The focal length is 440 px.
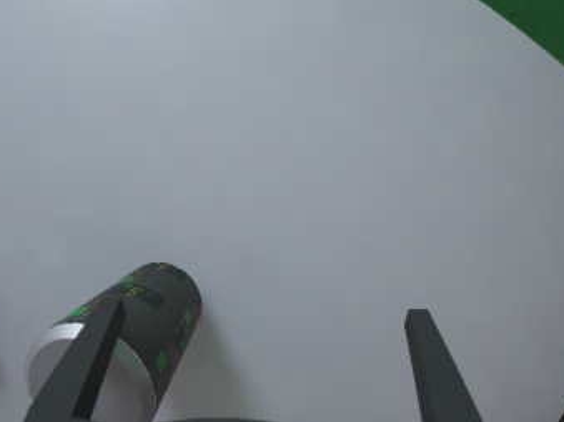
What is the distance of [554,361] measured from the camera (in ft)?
0.929

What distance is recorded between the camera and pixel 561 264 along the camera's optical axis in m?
0.278

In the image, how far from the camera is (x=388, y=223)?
0.271 metres

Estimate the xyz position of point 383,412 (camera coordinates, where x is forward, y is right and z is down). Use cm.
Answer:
(27.9, 7.1, 14.2)

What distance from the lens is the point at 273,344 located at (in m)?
0.273

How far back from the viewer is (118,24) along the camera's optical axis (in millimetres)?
257

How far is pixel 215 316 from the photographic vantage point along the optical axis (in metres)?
0.270

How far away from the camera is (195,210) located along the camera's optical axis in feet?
0.873

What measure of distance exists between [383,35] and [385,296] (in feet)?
0.558

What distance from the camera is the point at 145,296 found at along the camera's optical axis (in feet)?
0.619

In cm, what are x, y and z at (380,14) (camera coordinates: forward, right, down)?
(26.3, 6.4, -13.0)
